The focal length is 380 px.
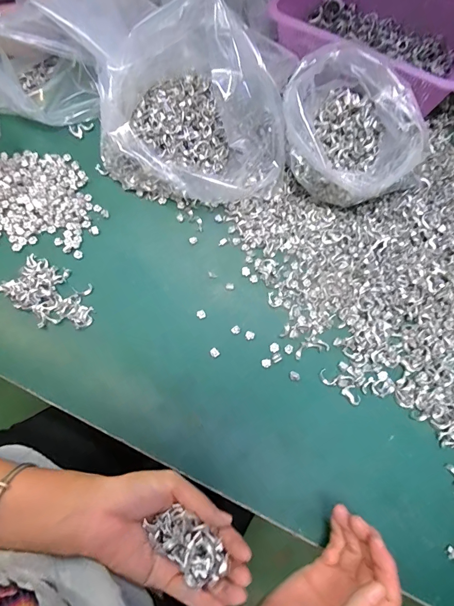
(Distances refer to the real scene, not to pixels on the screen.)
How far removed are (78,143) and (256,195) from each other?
252 mm

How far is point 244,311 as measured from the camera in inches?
16.45

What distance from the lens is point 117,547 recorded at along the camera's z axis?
28.0cm

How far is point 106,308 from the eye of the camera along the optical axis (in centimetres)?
41.4

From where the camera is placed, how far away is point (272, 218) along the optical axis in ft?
1.537

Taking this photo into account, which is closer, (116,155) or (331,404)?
(331,404)

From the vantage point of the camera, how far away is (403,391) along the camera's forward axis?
1.258ft

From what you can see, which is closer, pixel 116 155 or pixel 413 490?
pixel 413 490

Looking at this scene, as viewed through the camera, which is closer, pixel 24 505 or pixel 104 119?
pixel 24 505

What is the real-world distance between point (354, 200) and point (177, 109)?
0.771 ft

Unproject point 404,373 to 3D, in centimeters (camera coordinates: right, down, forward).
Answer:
(18.4, 7.3, 39.2)

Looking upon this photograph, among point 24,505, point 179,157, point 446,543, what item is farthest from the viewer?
point 179,157

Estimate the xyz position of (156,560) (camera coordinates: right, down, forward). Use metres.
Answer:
(-0.054, 0.196, 0.289)

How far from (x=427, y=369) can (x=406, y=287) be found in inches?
3.56

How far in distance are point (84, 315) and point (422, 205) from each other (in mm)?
430

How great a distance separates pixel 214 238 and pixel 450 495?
0.353m

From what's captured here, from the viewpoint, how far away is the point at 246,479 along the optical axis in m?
0.347

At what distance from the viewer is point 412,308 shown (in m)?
0.416

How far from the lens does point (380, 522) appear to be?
338 mm

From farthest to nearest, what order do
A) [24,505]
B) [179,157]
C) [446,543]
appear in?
[179,157] > [446,543] > [24,505]

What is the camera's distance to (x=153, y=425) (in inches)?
14.27

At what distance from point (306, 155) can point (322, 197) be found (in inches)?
2.10

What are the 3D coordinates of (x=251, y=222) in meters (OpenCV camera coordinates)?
(0.030, -0.098, 0.463)
